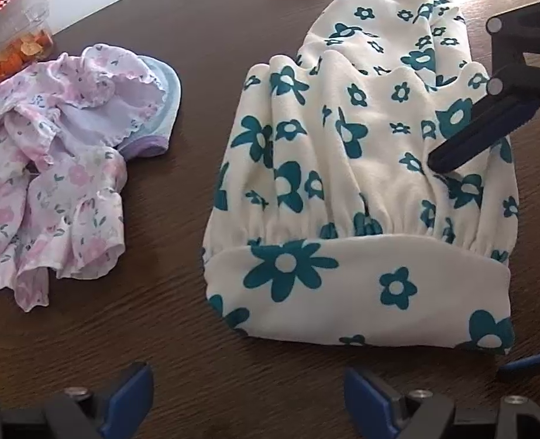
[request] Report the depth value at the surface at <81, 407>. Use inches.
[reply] 3.8 in
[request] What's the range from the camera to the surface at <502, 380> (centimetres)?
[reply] 15.4 cm
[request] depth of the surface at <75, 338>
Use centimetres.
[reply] 22.0 cm
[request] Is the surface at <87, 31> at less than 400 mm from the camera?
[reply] No
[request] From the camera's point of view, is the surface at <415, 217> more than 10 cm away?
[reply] Yes
